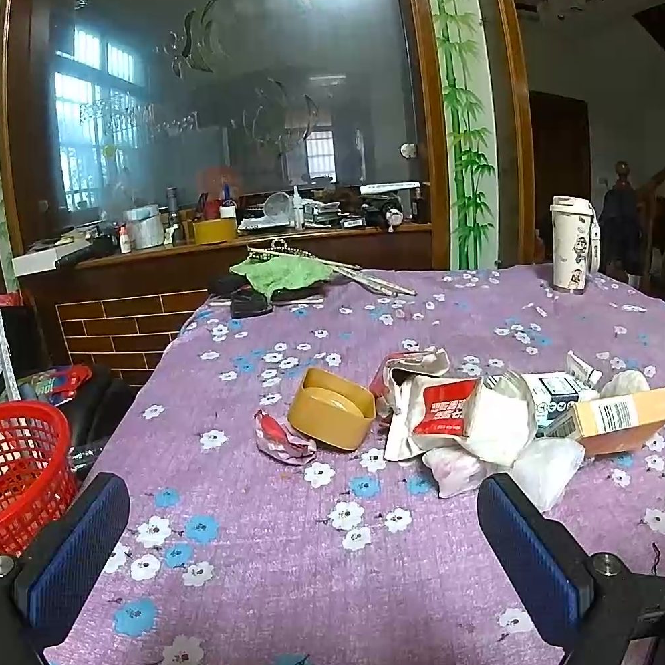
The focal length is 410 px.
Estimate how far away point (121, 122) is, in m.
1.008
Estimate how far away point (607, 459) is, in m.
0.261
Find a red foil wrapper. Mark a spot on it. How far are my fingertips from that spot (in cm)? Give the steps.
Where the fingertips would meet: pixel (303, 463), depth ≈ 13.1 cm
Red foil wrapper: pixel (283, 439), depth ≈ 29.5 cm
Ahead = object depth − fingertip depth = 29.5 − 13.1 = 16.4 cm
Right of the fingertips ≈ -1.5 cm
Down from the fingertips ≈ 2.5 cm
Distance = √(ahead² + right² + down²) = √(16.4² + (-1.5)² + 2.5²) = 16.7 cm
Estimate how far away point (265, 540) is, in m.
0.241
